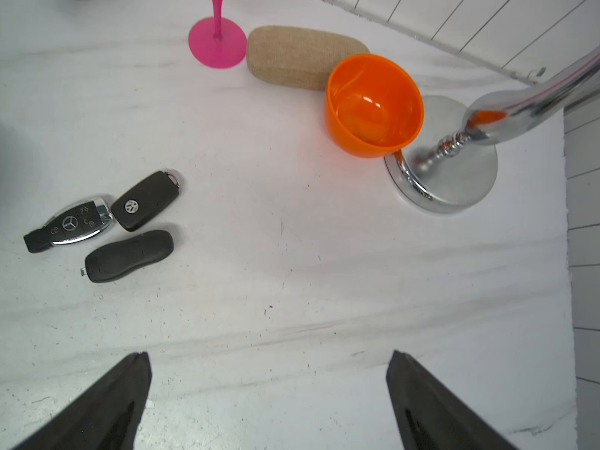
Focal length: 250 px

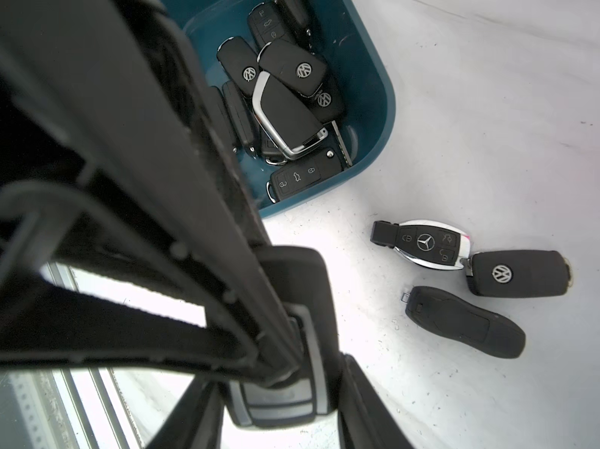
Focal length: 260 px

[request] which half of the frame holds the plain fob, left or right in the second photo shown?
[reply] right
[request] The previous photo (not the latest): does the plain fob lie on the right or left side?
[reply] left
